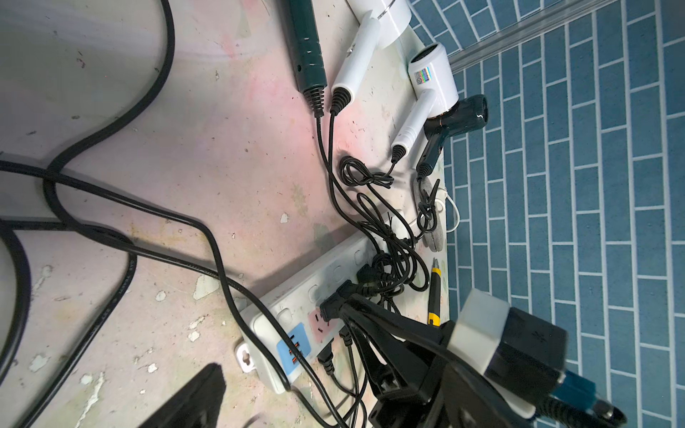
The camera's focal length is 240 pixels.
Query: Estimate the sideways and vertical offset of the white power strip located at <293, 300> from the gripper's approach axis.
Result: You'd move 3.9 centimetres left and 7.3 centimetres down.
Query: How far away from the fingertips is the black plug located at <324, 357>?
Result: That's about 20.0 centimetres.
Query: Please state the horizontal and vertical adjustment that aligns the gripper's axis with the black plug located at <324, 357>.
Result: It's 1.1 centimetres left and 15.9 centimetres down.
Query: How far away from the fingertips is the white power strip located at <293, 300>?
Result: That's about 14.0 centimetres.
